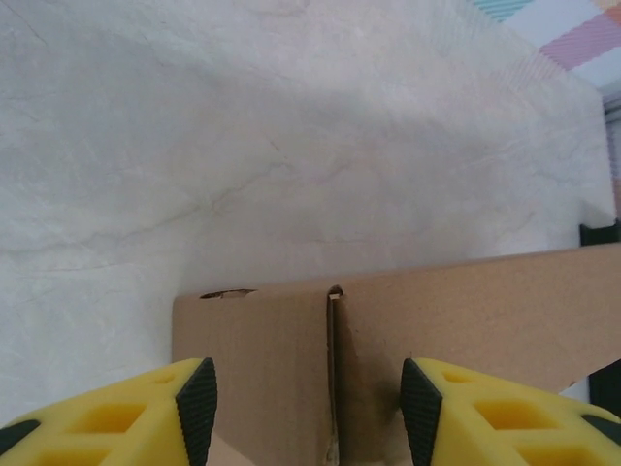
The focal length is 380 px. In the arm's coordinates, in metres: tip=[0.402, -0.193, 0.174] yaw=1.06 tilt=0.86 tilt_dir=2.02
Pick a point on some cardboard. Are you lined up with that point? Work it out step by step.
Cardboard: pixel (534, 319)
Where the gripper would land if lowered vertically: (290, 374)
Offset right in the image ≈ 0.101 m
Offset up in the image ≈ 0.013 m
Image right, in the arm's axes = (cos(yaw), sin(yaw)) = (cos(1.06), sin(1.06)) = (0.489, 0.872)
Image up, in the arm's axes = (-sin(yaw), cos(yaw)) = (-0.872, 0.489)
Move = offset right × image right + offset up × image up = 0.101 × (0.489, 0.872) + 0.013 × (-0.872, 0.489) = (0.038, 0.094) m
New position = tip + move = (0.402, -0.193) + (0.038, 0.094) = (0.440, -0.099) m
Distance to move = √(0.038² + 0.094²) = 0.101 m
Lined up (within 0.02 m)? 0.101 ≥ 0.02, so no
